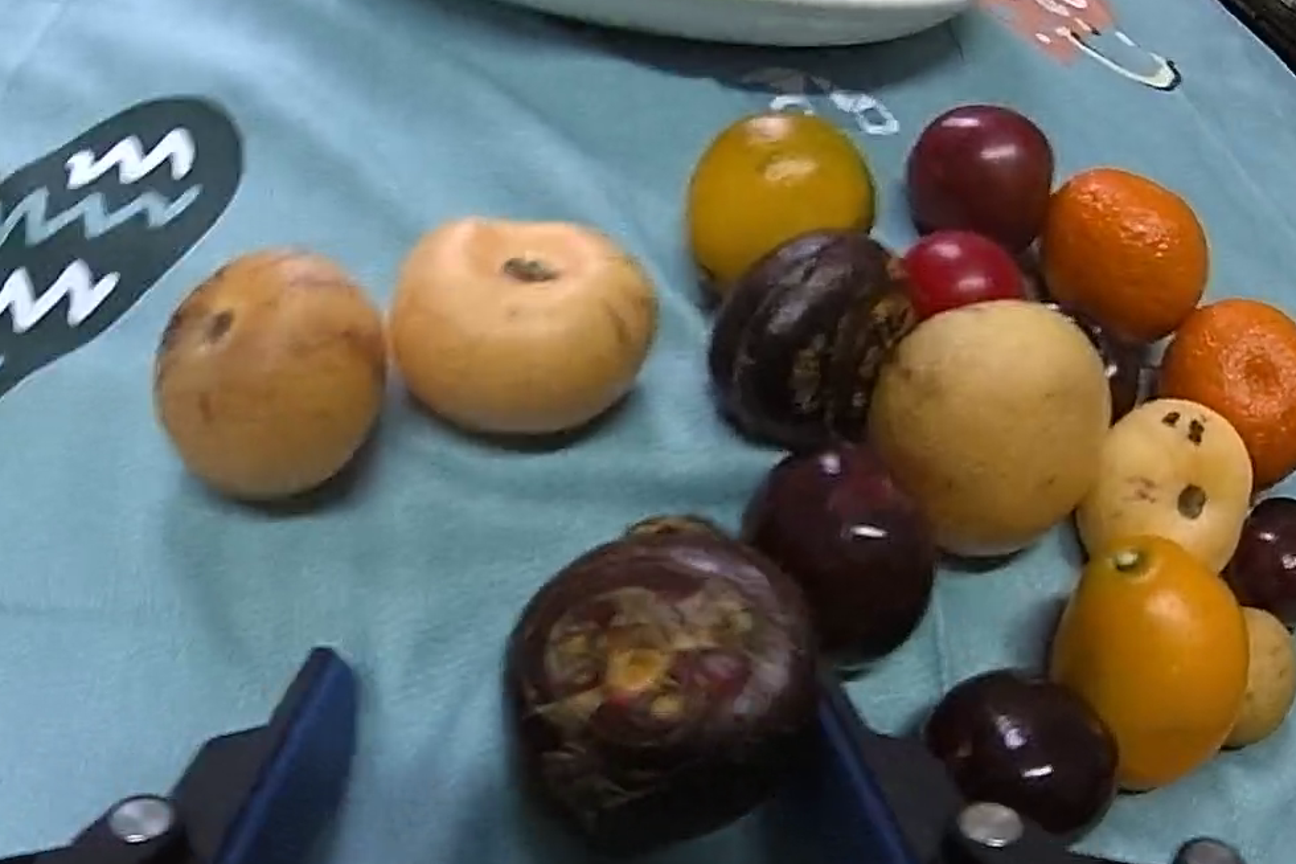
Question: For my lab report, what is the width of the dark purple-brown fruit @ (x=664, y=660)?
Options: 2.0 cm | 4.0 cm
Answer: 4.0 cm

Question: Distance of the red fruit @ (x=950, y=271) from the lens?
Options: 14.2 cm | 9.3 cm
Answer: 14.2 cm

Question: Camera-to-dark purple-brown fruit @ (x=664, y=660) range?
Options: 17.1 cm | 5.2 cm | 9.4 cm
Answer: 9.4 cm

